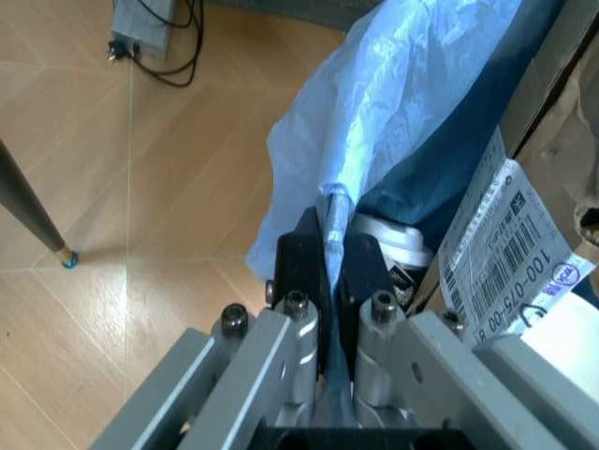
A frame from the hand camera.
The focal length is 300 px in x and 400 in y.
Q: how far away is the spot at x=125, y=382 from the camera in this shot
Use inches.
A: About 27 inches.
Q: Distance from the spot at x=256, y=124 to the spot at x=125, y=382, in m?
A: About 0.61 meters.
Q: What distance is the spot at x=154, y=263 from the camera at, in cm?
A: About 76 centimeters.
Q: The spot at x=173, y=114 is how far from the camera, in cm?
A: About 84 centimeters.
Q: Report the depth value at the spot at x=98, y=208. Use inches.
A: About 29 inches.
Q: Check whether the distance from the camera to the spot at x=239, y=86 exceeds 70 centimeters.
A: Yes.
